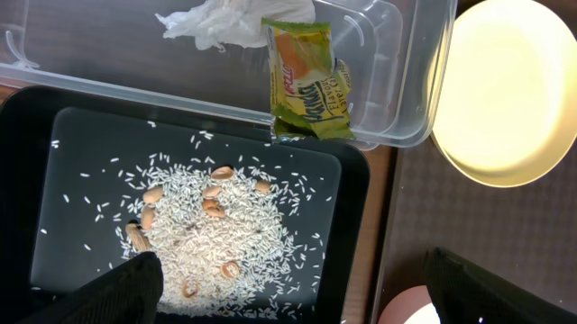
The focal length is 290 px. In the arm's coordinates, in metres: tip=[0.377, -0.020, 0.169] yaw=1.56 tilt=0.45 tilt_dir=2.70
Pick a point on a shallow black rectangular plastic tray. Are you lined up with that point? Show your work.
Shallow black rectangular plastic tray: at (31, 109)
Spot straight below the gripper: (251, 190)
Gap right in the picture ~ -0.160 m
Gap up in the picture ~ 0.064 m
Picture right, in the arm's axes = (cos(yaw), sin(yaw)) = (cos(1.56), sin(1.56)) = (0.011, 1.000)
Picture up, in the arm's axes = (-sin(yaw), cos(yaw)) = (-1.000, 0.011)
Move = gap right * picture right + gap up * picture up = -0.160 * (0.011, 1.000) + 0.064 * (-1.000, 0.011) = (-0.066, -0.159) m
New position = tip + move = (0.377, -0.020) + (-0.066, -0.159) = (0.311, -0.179) m
Distance to move = sqrt((-0.066)**2 + (-0.159)**2) = 0.172 m
Lined up (within 0.02 m)? 0.172 >= 0.02, so no
